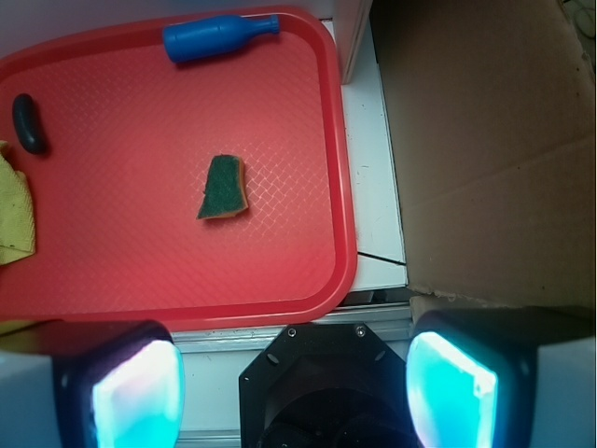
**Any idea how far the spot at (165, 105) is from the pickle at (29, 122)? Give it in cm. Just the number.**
14.7

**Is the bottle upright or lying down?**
The bottle is lying on its side.

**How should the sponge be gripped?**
Gently, by its opposite sides.

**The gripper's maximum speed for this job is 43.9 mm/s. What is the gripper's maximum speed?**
43.9 mm/s.

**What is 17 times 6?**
17 times 6 is 102.

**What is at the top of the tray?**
It is a blue toy bottle.

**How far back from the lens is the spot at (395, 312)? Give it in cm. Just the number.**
29.5

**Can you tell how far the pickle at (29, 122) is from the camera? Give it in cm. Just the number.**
30.1

